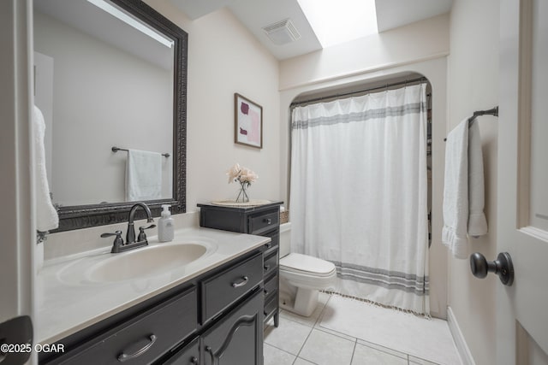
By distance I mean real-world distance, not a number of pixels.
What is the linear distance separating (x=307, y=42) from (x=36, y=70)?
6.60ft

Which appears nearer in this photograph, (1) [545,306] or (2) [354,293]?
(1) [545,306]

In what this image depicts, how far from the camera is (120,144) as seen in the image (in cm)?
108

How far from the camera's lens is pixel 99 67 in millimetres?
1001

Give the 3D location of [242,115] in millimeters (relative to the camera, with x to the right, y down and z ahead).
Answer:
(-275, -587, 1902)

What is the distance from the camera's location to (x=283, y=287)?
6.61 feet

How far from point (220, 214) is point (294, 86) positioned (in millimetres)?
1708

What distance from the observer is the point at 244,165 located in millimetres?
1955

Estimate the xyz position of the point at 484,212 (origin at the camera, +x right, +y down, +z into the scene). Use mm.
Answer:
(1079, 154, 1110)

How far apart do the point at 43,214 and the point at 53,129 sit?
0.42 metres

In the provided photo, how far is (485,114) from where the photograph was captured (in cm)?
98

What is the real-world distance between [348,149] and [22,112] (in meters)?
2.17

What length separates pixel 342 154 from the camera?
2.19 metres

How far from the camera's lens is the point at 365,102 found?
212cm

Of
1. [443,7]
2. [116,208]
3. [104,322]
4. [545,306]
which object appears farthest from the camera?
[443,7]

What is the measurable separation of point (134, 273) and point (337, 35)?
8.30 ft

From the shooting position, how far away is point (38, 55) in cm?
83

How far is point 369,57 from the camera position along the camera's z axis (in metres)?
2.01

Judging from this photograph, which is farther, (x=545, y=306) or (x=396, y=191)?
(x=396, y=191)

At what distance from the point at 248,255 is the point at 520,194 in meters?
0.94

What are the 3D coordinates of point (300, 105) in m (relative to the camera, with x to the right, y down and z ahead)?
(0.31, -0.89, 2.48)

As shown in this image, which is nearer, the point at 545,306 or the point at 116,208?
the point at 545,306

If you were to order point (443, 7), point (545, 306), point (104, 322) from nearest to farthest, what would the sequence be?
point (545, 306)
point (104, 322)
point (443, 7)
